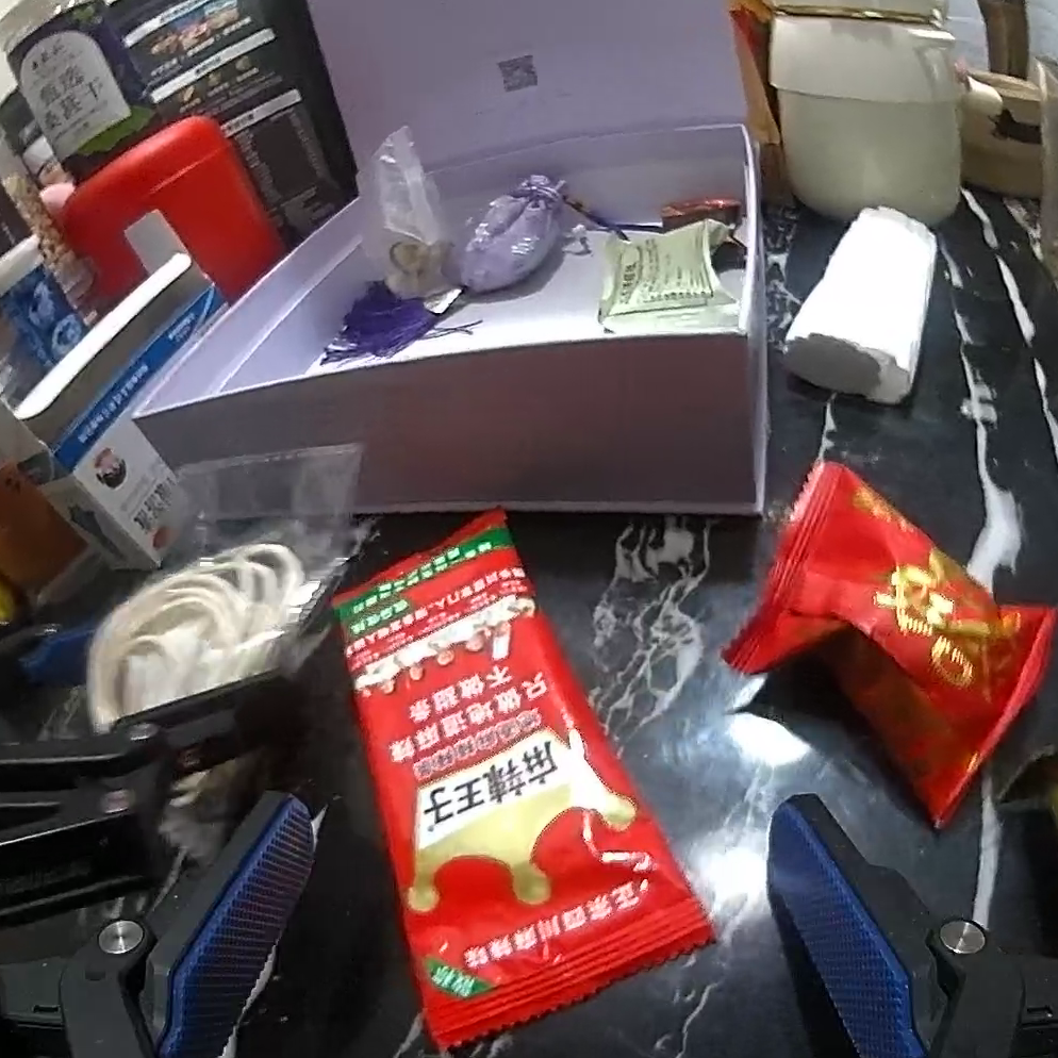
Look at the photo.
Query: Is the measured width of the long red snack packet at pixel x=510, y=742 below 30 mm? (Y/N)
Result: N.
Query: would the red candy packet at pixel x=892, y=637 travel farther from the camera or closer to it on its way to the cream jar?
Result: Farther.
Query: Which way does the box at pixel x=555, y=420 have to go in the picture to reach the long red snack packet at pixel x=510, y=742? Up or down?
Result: Down.
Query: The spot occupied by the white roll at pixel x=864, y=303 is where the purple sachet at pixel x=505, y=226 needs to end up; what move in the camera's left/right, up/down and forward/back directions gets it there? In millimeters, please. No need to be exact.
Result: Right 130 mm, then down 77 mm, then back 84 mm.
